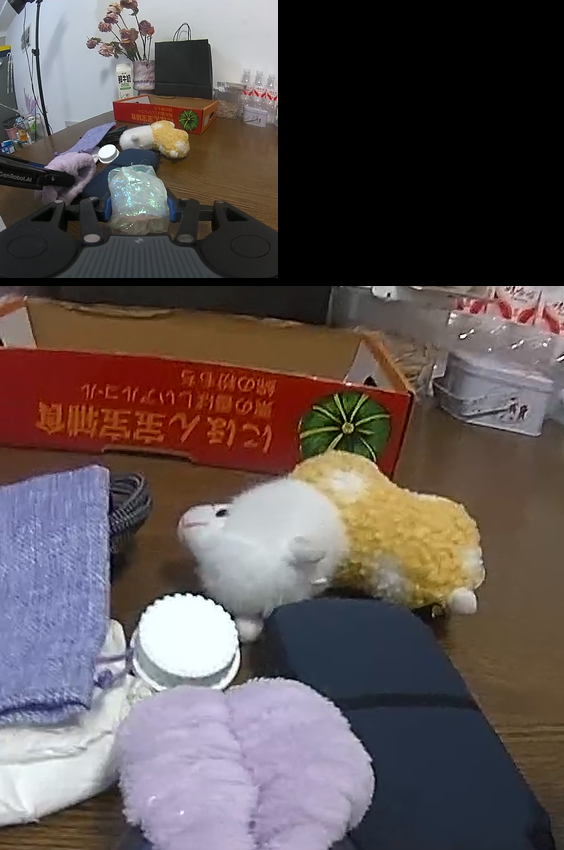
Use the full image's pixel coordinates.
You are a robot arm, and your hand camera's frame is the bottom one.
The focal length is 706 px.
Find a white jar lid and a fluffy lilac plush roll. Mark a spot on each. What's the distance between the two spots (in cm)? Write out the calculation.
White jar lid: at (191, 640), depth ≈ 24.9 cm
Fluffy lilac plush roll: at (247, 819), depth ≈ 13.7 cm
Offset across the image ≈ 4.3 cm
Depth offset = 24.9 - 13.7 = 11.2 cm
Total distance = √(offset across the image² + depth offset²) = √(4.3² + 11.2²) = 12.0 cm
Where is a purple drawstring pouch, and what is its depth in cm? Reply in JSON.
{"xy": [2, 611], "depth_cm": 24.5}
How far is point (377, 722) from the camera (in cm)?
21.4
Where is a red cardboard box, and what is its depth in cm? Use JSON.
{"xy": [167, 413], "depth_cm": 41.8}
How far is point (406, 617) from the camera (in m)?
0.27
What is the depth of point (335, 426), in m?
0.42
